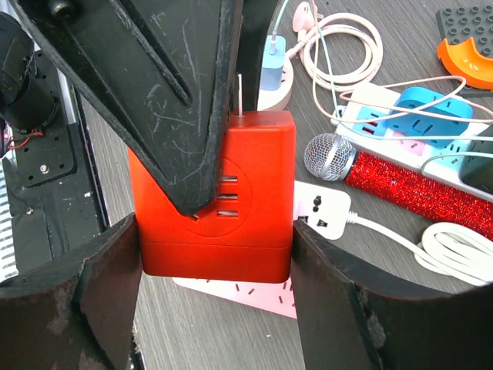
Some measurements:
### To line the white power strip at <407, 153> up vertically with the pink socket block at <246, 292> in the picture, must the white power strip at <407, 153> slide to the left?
yes

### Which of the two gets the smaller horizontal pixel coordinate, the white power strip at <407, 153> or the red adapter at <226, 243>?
the red adapter

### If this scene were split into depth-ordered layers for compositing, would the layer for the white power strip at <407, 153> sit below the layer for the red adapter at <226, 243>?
yes

